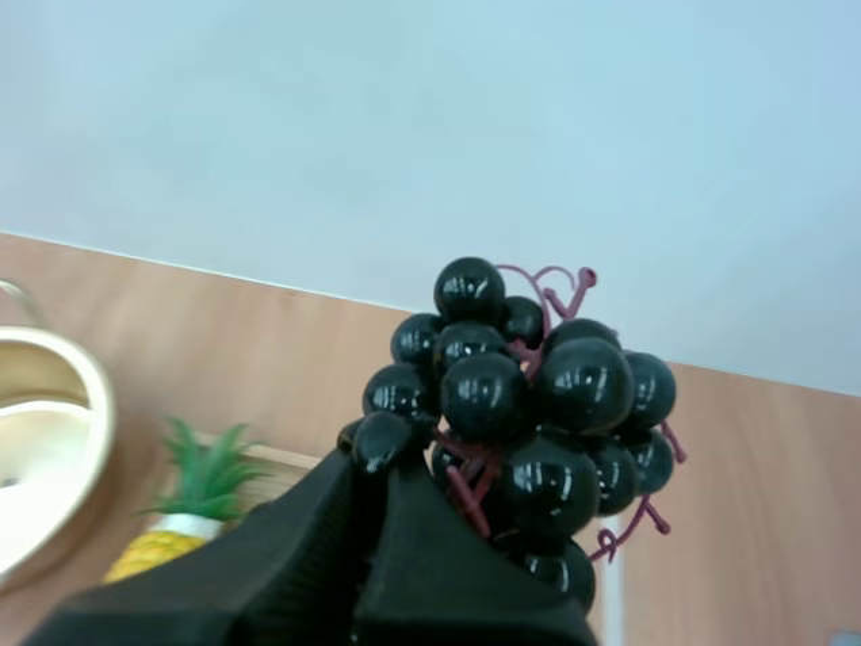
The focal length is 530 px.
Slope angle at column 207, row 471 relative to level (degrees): 15 deg
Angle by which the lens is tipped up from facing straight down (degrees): 35 deg
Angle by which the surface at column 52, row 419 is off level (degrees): 4 deg
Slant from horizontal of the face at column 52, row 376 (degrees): 81 deg
